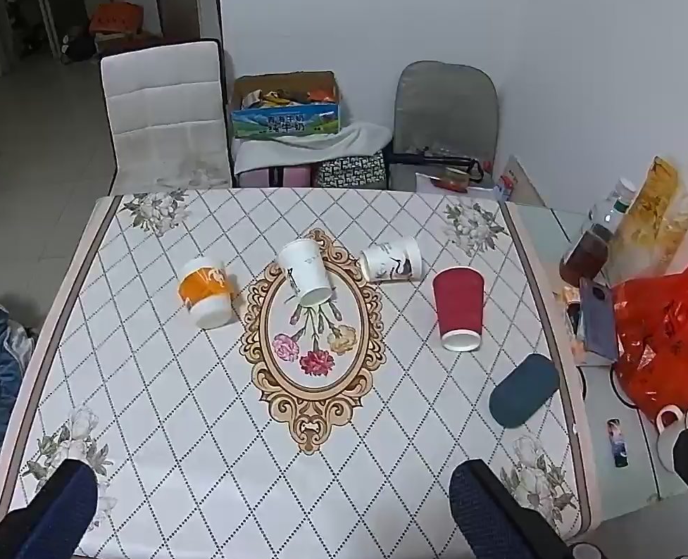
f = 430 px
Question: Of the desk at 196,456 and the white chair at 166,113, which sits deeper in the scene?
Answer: The white chair

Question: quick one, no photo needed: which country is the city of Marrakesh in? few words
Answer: Morocco

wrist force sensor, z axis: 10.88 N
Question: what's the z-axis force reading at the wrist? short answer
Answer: 10.88 N

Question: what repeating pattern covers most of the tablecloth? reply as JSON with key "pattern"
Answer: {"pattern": "diamond lattice of dotted lines"}

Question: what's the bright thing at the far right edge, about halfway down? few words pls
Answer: a red plastic bag

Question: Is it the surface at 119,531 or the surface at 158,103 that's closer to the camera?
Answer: The surface at 119,531

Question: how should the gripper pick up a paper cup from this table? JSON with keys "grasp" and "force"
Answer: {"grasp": "close on both sides around the middle of the cup", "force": "light, so the paper wall doesn't crush"}

